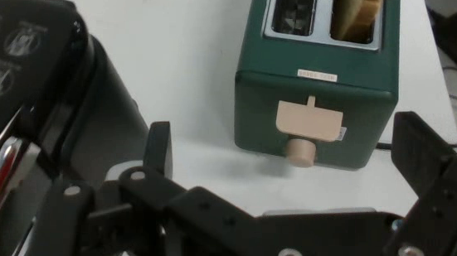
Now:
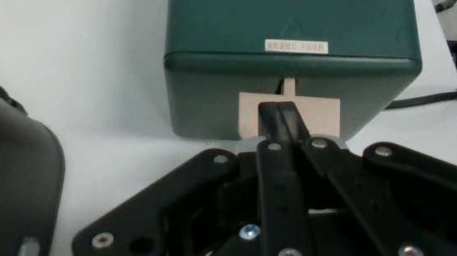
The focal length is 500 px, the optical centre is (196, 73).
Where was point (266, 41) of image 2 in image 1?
[298, 70]
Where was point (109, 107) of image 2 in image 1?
[191, 122]
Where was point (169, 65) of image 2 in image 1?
[238, 79]
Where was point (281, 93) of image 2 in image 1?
[306, 104]
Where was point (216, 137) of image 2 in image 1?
[264, 152]
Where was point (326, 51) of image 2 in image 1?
[335, 80]
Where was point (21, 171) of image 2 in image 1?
[133, 143]
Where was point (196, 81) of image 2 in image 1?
[253, 92]
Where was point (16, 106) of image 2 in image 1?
[133, 106]
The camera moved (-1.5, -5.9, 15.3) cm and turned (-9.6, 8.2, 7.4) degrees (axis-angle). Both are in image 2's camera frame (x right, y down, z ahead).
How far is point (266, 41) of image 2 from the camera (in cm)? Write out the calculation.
Same point in image 1: (298, 70)
Lens distortion: small
With the camera's turn undone = (298, 70) rotated by (9.6, -8.2, -7.4) degrees = (220, -22)
Parallax in y = -22 - 41 = -63 px
Pixels from centre = -22 - 73 = -95 px
Depth = (focal length * move down - pixels from centre * move ahead) / parallax = (500 * (-5.9) - (-95) * 15.3) / (-63) = (-2950 - (-1453.5)) / (-63) = -1496.5 / (-63) = 23.8 cm
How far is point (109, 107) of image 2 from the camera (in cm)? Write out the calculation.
Same point in image 1: (191, 122)
Lens distortion: small
With the camera's turn undone = (191, 122) rotated by (9.6, -8.2, -7.4) degrees = (120, 43)
Parallax in y = 43 - 107 = -64 px
Pixels from centre = 43 - 73 = -30 px
Depth = (focal length * move down - pixels from centre * move ahead) / parallax = (500 * (-5.9) - (-30) * 15.3) / (-64) = (-2950 - (-459)) / (-64) = -2491 / (-64) = 38.9 cm
